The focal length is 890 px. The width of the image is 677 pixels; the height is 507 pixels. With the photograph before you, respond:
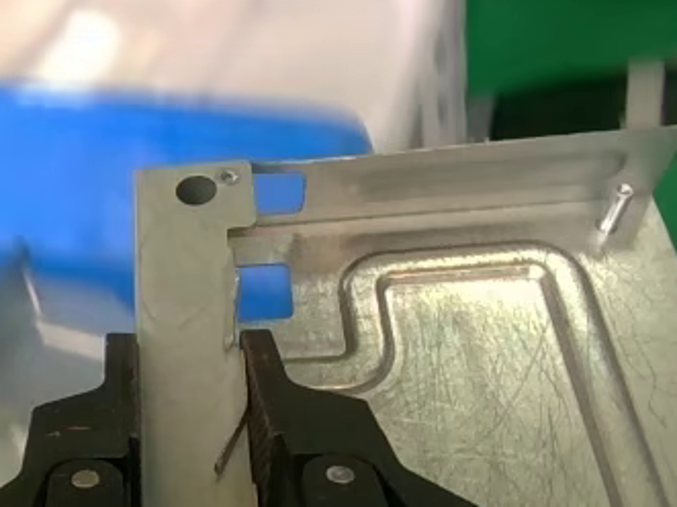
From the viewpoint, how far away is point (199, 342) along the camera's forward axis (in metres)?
0.17

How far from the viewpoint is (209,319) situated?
0.573 feet

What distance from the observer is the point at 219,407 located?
0.16 m

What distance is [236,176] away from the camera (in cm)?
19.7

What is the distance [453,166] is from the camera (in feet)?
0.69

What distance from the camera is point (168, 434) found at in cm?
15.8
